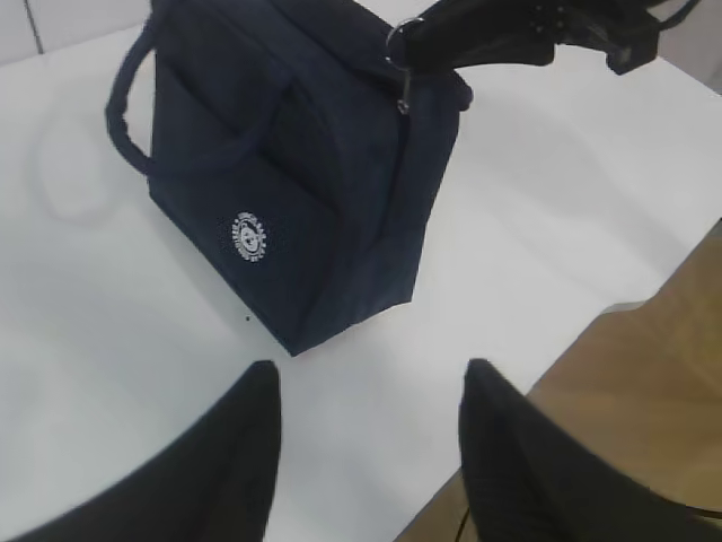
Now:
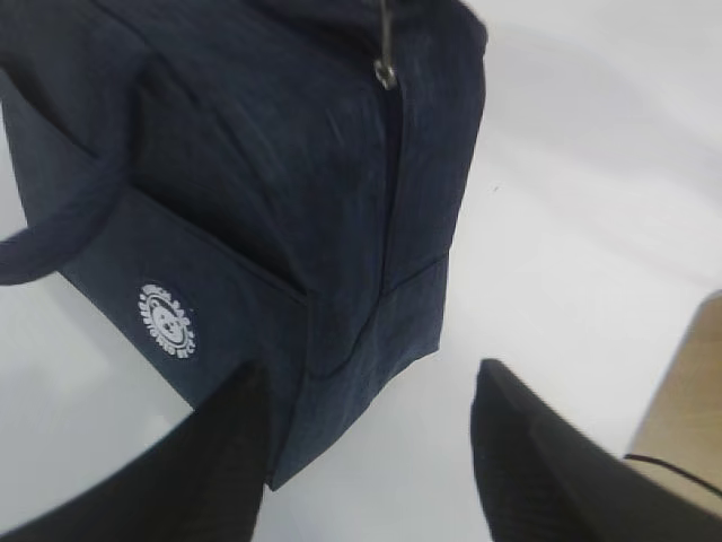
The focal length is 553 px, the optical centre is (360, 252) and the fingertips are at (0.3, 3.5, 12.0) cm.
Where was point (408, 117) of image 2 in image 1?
[412, 132]
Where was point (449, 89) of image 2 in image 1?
[437, 122]
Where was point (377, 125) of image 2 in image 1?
[394, 132]
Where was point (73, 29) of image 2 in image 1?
[244, 60]
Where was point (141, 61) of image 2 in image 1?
[287, 83]
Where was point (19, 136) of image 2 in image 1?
[167, 106]
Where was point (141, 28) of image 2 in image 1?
[289, 65]
